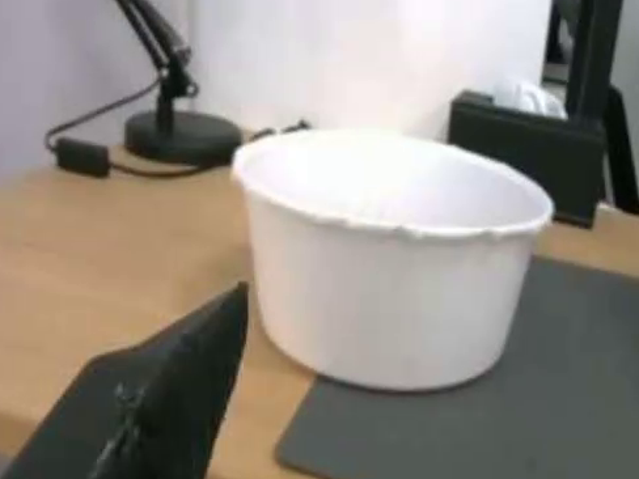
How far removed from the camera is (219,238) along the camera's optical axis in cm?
62.7

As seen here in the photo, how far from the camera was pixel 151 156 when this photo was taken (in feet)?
2.707

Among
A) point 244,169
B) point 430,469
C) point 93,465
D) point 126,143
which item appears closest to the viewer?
point 93,465

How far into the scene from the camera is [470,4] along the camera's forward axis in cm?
88.3

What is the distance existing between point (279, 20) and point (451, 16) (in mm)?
252

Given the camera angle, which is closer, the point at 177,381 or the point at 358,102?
the point at 177,381

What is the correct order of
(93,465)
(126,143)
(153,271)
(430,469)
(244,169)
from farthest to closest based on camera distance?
(126,143) → (153,271) → (244,169) → (430,469) → (93,465)

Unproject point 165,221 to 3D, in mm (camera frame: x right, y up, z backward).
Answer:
(-144, 11, -656)

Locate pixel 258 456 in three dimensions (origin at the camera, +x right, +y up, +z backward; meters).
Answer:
(-0.033, -0.090, -0.360)

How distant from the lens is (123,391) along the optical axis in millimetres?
95

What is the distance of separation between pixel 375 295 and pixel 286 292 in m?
0.064

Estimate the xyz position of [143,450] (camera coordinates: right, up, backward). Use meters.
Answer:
(-0.024, -0.022, -0.092)

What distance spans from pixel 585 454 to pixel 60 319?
0.362m

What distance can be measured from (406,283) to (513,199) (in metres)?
0.158

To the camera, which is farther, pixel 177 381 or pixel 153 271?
pixel 153 271

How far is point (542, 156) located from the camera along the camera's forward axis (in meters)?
0.763

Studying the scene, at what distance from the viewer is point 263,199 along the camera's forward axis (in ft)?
1.318

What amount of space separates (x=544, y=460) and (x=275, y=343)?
0.630 feet

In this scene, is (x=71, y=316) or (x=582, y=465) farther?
(x=71, y=316)

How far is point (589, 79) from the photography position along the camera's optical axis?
975mm

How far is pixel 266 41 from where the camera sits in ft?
3.264

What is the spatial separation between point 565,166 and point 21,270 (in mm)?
576

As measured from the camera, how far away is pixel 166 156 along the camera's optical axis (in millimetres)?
818
